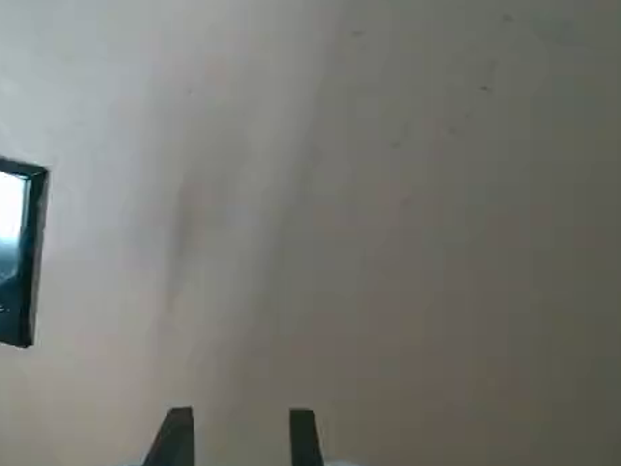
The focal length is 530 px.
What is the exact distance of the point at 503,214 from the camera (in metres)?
0.501

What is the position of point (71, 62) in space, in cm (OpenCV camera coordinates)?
(-22.0, -15.6, 46.9)

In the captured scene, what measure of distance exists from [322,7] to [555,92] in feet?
0.695

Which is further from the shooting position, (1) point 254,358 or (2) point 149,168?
(1) point 254,358

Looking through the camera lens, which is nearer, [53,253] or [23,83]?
[23,83]

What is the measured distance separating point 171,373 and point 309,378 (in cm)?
15.3

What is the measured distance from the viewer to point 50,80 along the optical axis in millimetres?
474

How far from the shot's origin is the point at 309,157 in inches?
19.29

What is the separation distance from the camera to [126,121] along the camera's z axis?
0.484 meters

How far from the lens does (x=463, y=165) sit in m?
0.488

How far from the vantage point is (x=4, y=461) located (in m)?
0.617

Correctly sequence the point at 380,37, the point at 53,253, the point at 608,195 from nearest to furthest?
the point at 380,37
the point at 608,195
the point at 53,253

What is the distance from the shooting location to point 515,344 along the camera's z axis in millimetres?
542

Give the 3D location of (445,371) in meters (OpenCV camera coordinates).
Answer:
(0.140, 0.146, 0.555)

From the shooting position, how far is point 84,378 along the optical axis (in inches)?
22.59

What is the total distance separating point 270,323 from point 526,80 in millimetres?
328

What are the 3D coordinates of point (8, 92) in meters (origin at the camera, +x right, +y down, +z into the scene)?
(-0.286, -0.133, 0.479)

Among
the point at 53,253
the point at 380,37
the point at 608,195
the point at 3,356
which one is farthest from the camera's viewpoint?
the point at 3,356

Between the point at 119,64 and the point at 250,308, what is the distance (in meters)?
0.266

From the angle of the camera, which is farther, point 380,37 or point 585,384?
point 585,384

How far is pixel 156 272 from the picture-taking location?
1.741 ft

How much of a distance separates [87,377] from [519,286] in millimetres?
472

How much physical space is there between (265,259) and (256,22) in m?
0.219
